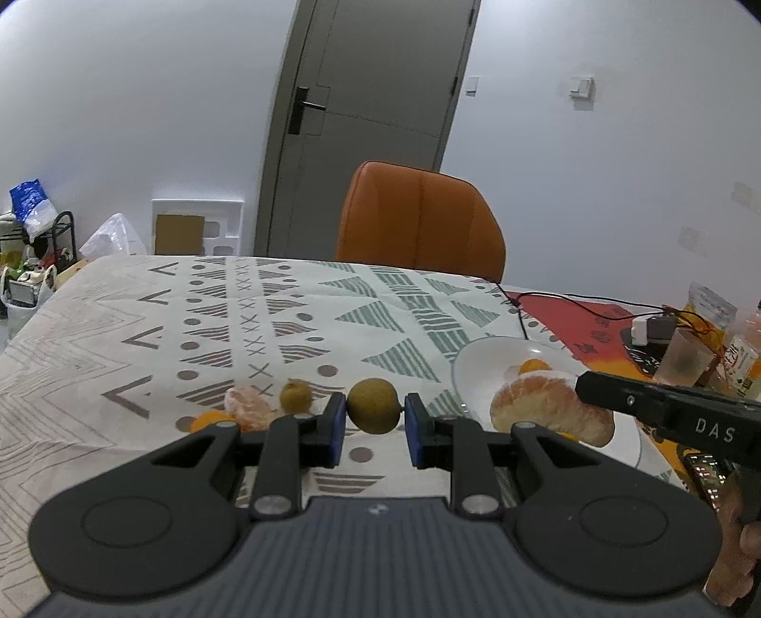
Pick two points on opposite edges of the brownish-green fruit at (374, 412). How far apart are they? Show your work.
True span ≈ 2.3 cm
Edges: (374, 378), (374, 433)
Apparent span = 433 − 378 = 55 px
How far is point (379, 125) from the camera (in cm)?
155.9
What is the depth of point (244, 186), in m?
1.512
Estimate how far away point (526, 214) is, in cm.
121.8
